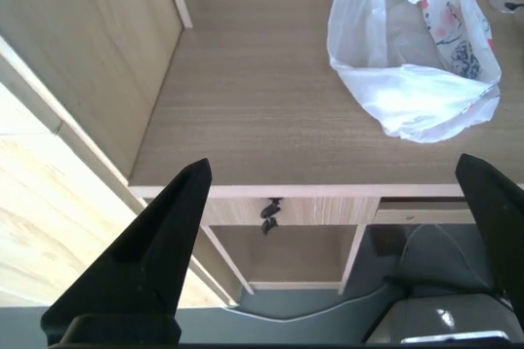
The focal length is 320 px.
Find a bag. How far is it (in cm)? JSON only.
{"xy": [423, 100], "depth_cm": 37.3}
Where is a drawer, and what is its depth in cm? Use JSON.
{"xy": [305, 211], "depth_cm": 46.3}
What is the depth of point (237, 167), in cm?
39.3
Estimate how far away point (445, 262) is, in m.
1.03
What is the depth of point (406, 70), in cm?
35.9
